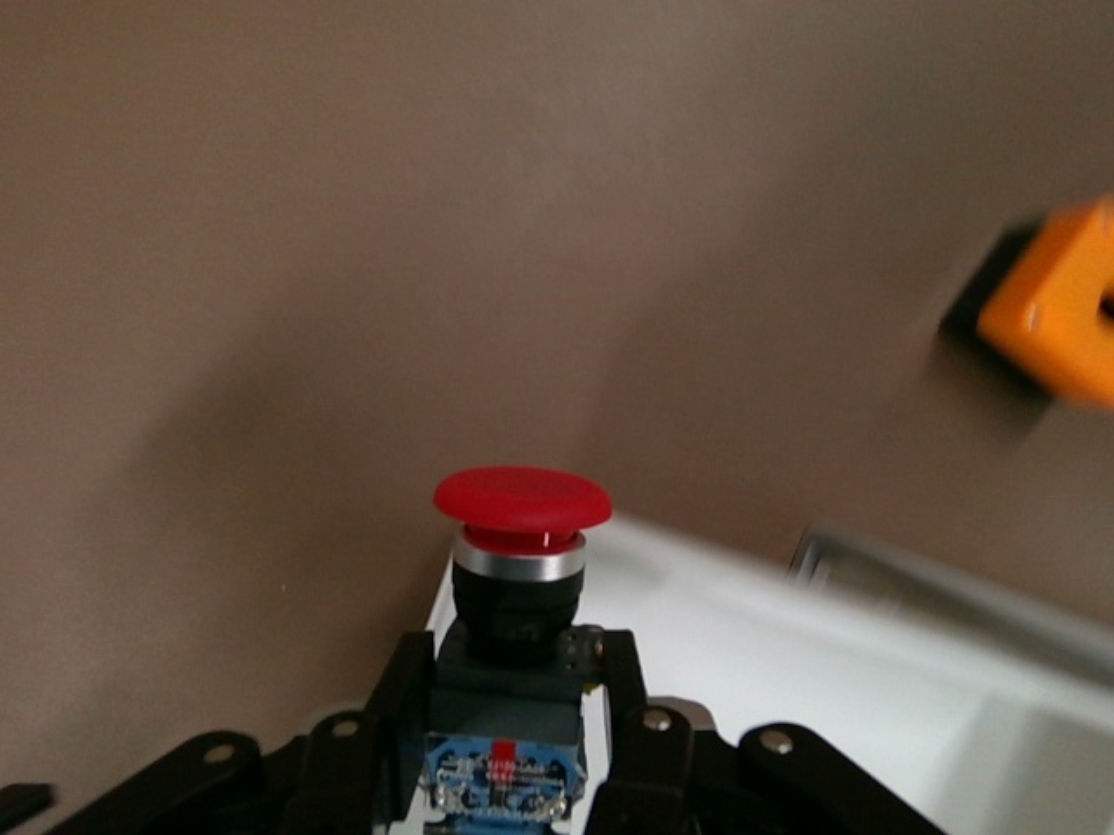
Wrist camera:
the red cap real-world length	3.5 centimetres
